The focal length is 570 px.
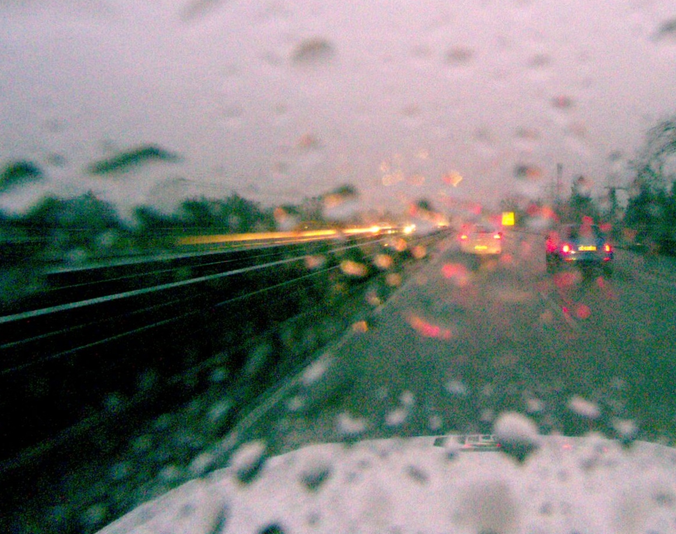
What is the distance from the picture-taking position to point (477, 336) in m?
7.43

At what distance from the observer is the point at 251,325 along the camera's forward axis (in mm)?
8079

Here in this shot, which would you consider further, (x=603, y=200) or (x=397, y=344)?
(x=603, y=200)

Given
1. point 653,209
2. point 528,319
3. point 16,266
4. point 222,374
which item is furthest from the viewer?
point 16,266

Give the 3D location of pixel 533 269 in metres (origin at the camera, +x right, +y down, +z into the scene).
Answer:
(5.35, 0.10, 14.73)

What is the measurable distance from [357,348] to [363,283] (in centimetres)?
665

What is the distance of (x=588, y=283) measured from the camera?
14282mm

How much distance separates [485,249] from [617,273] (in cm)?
749

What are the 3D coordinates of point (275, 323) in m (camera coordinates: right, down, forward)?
(-0.79, 0.77, 8.57)

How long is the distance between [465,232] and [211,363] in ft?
54.8

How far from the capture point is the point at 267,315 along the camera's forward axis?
885cm

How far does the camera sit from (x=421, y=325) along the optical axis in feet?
27.9

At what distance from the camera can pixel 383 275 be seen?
52.8 feet

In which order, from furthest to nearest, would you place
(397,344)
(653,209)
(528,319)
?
(653,209)
(528,319)
(397,344)

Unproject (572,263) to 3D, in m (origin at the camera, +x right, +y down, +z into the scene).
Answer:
(6.33, -0.06, 14.39)

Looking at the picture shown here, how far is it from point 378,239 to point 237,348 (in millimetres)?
20151

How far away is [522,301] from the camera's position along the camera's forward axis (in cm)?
1073

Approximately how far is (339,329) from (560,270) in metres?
8.36

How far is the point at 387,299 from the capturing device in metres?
11.6

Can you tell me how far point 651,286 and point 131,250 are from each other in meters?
22.6

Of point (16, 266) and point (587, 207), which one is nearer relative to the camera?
point (587, 207)

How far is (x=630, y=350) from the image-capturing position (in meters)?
6.20

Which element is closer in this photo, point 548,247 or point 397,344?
point 397,344
